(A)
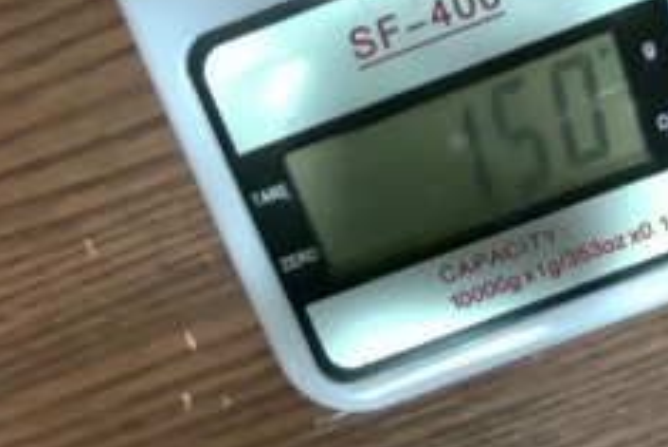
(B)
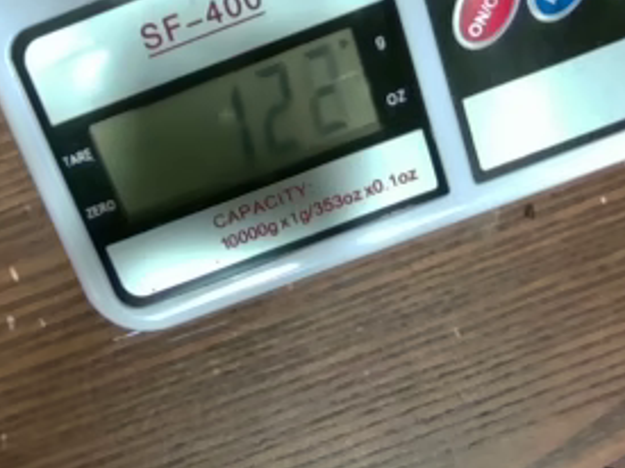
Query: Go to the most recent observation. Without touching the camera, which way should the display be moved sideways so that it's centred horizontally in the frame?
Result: right
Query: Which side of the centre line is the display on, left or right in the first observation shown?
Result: right
